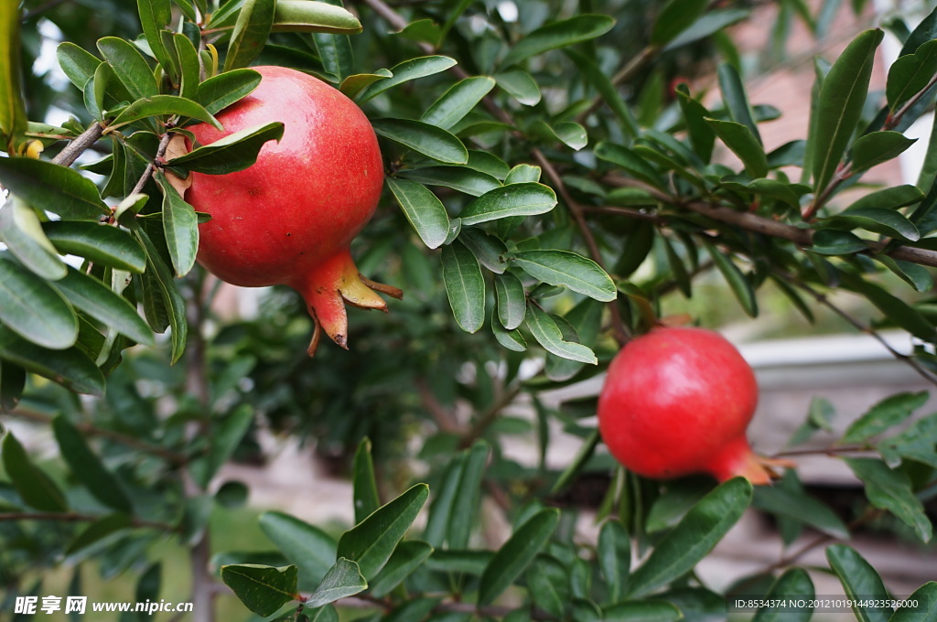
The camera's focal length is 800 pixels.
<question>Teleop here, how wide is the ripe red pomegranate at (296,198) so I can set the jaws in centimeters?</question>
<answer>Close to 6.5 cm.</answer>
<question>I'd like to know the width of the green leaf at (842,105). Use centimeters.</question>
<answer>Something like 1.7 cm.</answer>
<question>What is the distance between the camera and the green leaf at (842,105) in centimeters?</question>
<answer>Roughly 31.5 cm from the viewpoint.</answer>
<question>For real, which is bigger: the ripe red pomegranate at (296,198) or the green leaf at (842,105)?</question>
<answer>The ripe red pomegranate is the bigger object.</answer>
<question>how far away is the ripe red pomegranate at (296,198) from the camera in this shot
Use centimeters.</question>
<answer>It's about 26.2 cm away.</answer>
